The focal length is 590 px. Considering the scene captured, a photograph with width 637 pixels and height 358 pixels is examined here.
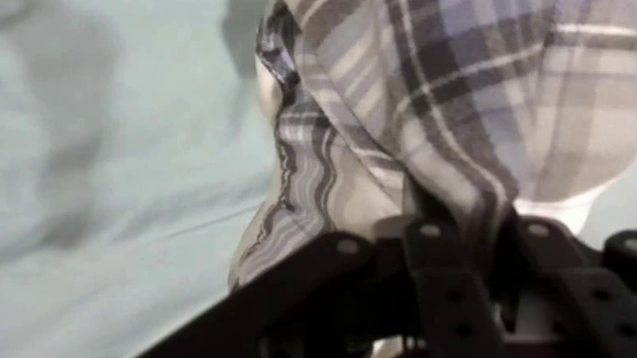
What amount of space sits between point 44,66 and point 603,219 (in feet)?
1.616

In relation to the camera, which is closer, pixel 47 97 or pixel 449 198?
pixel 449 198

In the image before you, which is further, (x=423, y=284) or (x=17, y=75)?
(x=17, y=75)

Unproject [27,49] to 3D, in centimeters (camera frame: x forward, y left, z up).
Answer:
(49.6, 24.0, 10.8)

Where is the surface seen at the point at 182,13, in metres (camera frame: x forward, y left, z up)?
(0.467, 0.107, 0.132)

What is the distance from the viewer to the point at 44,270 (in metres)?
0.587

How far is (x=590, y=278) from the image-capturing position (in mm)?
101

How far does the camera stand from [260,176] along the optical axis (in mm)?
522

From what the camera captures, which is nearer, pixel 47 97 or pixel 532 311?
pixel 532 311

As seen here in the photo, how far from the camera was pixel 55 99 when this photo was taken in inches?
20.19

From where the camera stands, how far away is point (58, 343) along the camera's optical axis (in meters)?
0.620

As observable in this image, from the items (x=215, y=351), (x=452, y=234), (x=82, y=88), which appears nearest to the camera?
(x=215, y=351)

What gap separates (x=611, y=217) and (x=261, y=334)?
18.92 inches

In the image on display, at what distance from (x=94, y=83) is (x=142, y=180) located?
9.4 cm

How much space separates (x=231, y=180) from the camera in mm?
527

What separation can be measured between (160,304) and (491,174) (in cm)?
50.9

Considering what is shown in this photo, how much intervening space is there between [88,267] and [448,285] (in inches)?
21.37

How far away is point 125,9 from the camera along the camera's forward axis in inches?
18.55

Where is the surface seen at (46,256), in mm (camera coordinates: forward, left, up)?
(581, 258, -73)

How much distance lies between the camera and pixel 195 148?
1.698ft

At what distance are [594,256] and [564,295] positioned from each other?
0.102 feet

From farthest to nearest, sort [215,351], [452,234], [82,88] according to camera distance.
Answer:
[82,88] > [452,234] > [215,351]

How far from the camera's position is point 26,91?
0.513 m
